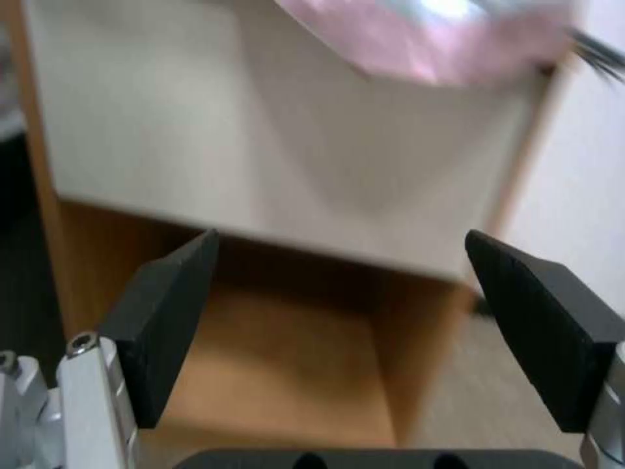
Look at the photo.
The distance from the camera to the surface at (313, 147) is 24 cm.
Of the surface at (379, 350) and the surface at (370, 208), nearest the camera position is the surface at (370, 208).
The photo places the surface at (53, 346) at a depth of 44 cm.
